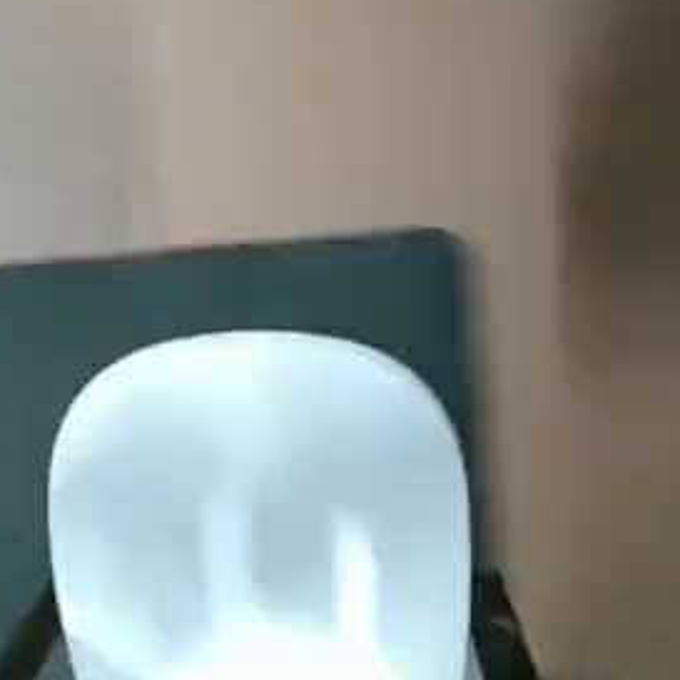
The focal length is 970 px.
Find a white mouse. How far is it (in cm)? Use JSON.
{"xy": [262, 494], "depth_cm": 12.8}
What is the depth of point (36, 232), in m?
0.263
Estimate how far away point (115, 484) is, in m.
0.129
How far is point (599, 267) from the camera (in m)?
0.251
